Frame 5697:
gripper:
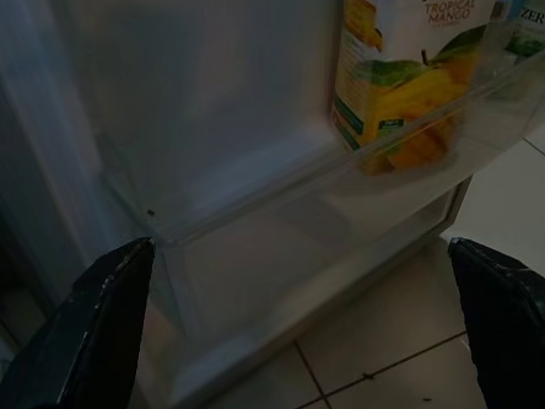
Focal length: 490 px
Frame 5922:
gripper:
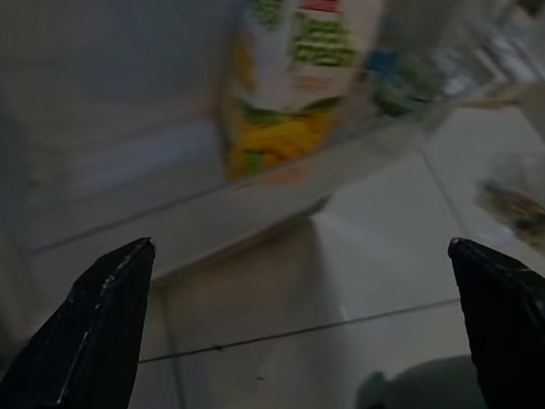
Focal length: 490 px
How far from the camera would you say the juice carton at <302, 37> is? 30 centimetres
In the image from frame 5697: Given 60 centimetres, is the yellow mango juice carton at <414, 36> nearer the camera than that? yes
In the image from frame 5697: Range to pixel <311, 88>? 36 centimetres
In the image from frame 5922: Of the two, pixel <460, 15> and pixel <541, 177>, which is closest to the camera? pixel <460, 15>
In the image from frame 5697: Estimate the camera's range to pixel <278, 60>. 32 centimetres
